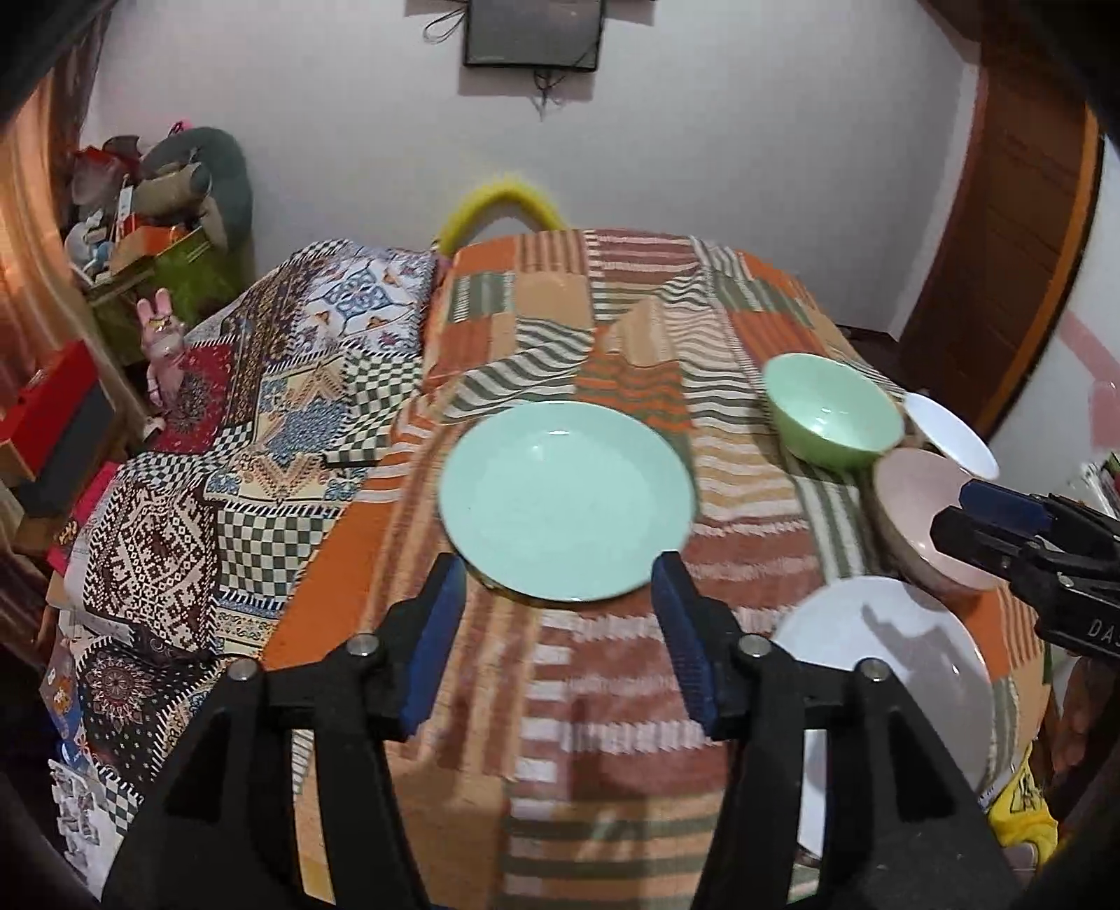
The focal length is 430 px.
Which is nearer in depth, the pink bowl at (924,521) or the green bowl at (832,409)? the pink bowl
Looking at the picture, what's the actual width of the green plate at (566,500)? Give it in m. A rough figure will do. approximately 0.18 meters
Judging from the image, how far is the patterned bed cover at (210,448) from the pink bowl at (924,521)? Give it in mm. approximately 872 millimeters
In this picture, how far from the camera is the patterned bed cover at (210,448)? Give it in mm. approximately 483 millimeters
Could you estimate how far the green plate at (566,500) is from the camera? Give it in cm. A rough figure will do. approximately 32 centimeters
